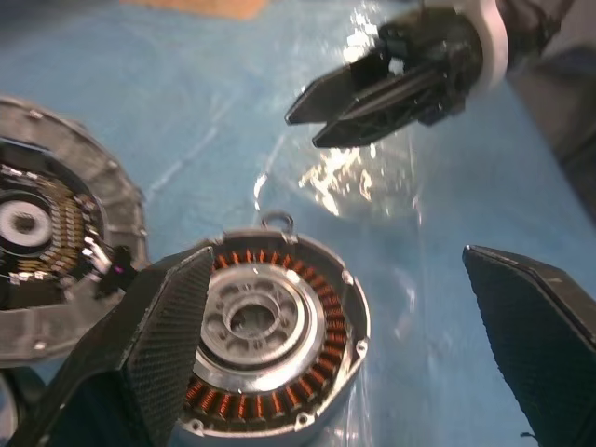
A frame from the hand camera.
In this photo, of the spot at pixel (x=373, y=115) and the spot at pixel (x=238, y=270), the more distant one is the spot at pixel (x=373, y=115).
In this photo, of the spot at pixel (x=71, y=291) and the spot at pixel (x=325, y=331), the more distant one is the spot at pixel (x=325, y=331).
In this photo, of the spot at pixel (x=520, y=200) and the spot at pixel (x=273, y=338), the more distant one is the spot at pixel (x=520, y=200).
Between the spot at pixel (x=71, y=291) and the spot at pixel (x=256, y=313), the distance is 67 millimeters.
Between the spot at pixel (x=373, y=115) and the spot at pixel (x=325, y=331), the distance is 110 millimeters.
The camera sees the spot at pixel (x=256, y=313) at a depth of 148 millimeters.
